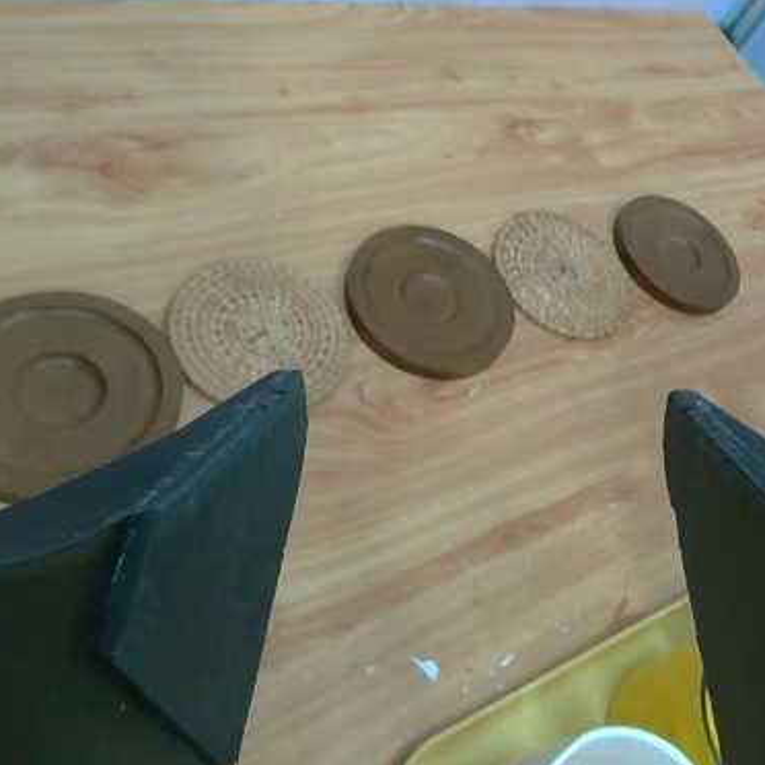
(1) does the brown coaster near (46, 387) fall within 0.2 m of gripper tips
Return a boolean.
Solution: False
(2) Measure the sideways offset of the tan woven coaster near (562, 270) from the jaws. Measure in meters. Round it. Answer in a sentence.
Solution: The side-to-side move that centers the gripper on the tan woven coaster near (562, 270) is 0.05 m right.
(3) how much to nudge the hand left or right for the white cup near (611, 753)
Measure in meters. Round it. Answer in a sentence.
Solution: I need to move sideways to line up with the white cup near (611, 753), and the move is 0.05 m right.
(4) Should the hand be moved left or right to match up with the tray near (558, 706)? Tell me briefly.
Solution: The tray lies to the gripper's right.
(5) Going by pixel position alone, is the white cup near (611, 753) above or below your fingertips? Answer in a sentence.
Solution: The white cup near (611, 753) appears below the fingertips in the frame.
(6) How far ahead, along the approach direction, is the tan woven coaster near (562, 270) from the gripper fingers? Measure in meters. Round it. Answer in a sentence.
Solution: Counting only the direction the gripper points, the tan woven coaster near (562, 270) is ahead of the jaw tips by 0.30 m.
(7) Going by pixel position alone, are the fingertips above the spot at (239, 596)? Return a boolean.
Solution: True.
